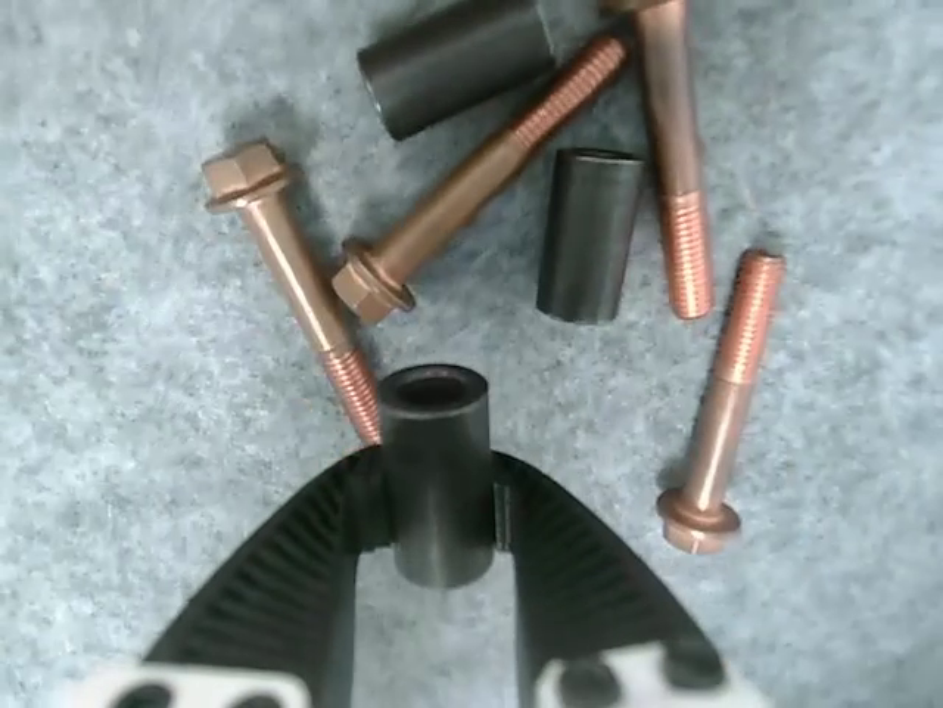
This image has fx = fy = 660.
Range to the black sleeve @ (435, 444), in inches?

around 4.3 inches

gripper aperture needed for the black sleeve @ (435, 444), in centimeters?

around 1.8 centimeters

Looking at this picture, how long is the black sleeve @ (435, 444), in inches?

around 1.5 inches

